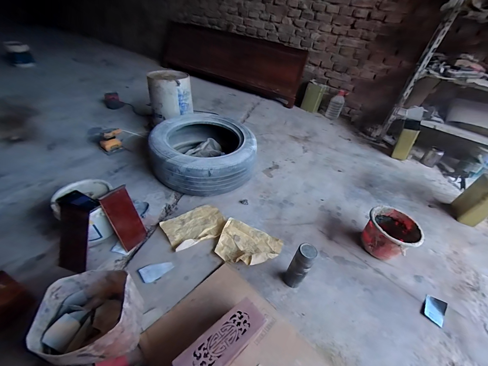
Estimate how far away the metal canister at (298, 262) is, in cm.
85.5
